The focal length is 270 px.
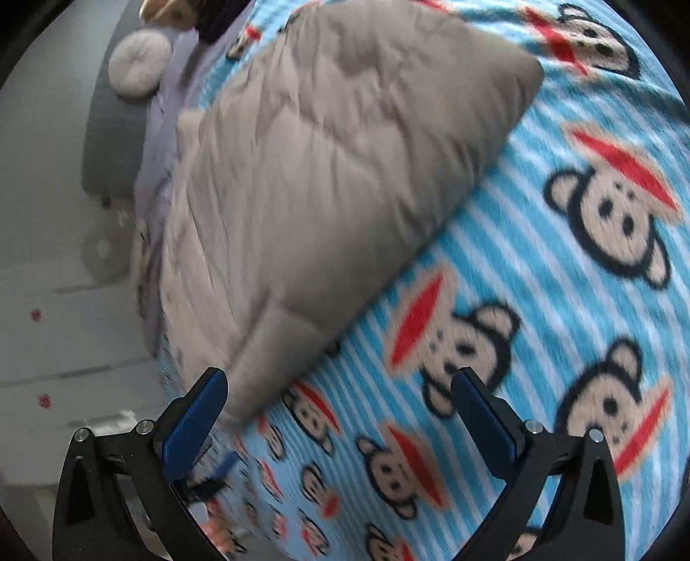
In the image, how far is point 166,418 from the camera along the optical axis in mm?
63

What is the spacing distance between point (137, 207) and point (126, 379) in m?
1.267

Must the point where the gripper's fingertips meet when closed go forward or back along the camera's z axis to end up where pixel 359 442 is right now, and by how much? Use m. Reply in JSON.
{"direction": "forward", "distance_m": 0.069}

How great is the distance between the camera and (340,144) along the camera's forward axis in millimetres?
114

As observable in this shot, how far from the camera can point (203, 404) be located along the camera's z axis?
8.0 centimetres

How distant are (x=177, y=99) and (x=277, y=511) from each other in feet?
3.179

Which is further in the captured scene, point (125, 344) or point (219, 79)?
point (125, 344)

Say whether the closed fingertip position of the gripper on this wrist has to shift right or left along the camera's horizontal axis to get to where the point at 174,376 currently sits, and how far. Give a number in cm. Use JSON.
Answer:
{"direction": "left", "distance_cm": 56.2}

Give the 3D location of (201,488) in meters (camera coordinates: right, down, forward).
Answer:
(-0.204, 0.291, 0.276)

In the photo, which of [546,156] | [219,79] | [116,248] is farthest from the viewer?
[116,248]

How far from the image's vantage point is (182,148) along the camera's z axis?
0.232 metres

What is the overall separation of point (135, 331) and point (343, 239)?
229.5 cm

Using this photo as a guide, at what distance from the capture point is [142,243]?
81.0 centimetres

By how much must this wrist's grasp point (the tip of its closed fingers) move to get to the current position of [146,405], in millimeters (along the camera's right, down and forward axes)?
(-1429, 797, 1329)

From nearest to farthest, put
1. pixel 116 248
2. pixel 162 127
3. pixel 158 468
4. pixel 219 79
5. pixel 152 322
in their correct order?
1. pixel 158 468
2. pixel 219 79
3. pixel 162 127
4. pixel 152 322
5. pixel 116 248

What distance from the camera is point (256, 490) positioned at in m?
0.363

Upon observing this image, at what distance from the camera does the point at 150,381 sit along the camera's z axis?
5.166 feet

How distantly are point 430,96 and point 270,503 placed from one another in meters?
0.530

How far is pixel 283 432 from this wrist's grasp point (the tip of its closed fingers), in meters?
0.209

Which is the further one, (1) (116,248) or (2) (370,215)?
(1) (116,248)

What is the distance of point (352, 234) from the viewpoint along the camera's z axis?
0.397 feet

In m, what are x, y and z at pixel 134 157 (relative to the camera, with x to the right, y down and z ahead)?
(-1.218, -0.812, 1.070)

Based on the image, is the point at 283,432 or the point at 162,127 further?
the point at 162,127

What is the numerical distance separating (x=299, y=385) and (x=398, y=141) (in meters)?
0.225

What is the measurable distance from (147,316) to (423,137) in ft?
3.785

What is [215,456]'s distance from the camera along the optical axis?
50.9cm

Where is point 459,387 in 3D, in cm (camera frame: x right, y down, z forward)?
(4.9, 3.8, 9.5)
